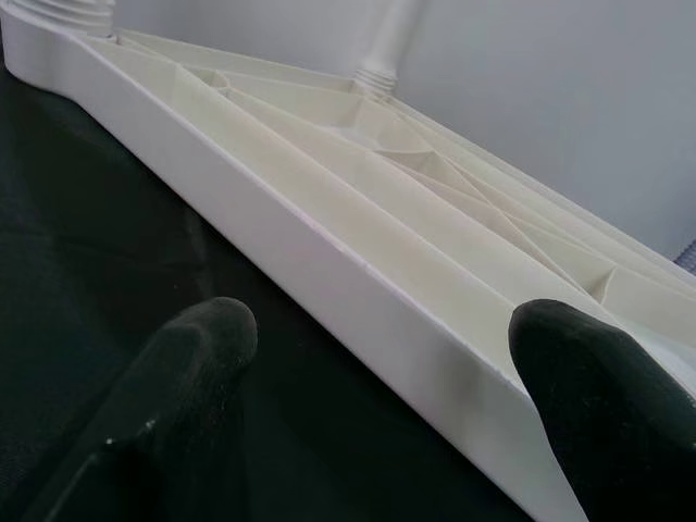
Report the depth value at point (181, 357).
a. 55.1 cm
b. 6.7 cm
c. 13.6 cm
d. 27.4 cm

b

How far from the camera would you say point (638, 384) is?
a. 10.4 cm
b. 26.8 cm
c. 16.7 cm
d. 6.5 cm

d

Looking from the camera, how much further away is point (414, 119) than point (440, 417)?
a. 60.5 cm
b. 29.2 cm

b

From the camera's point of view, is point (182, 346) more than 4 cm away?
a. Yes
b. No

a

